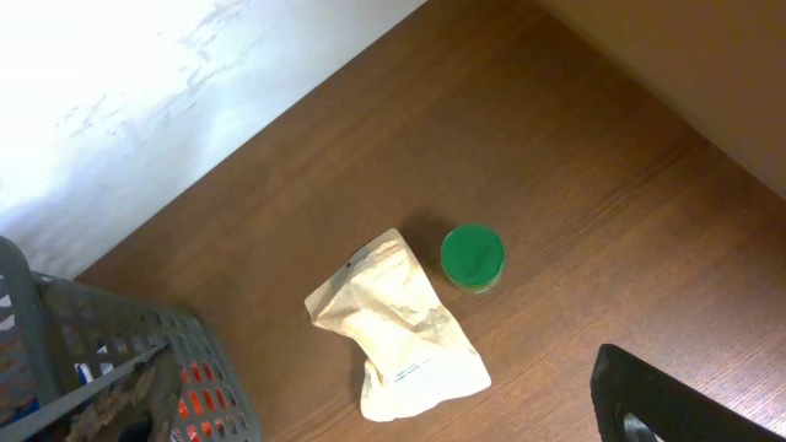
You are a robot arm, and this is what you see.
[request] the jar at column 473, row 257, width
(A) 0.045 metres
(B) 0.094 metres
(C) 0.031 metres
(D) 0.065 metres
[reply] D
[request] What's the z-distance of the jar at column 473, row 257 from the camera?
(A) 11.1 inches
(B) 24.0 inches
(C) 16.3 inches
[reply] C
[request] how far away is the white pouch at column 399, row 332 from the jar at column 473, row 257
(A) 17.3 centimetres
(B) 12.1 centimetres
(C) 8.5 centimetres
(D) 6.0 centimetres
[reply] B
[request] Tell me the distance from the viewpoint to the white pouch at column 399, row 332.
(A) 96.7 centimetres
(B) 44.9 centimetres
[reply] B
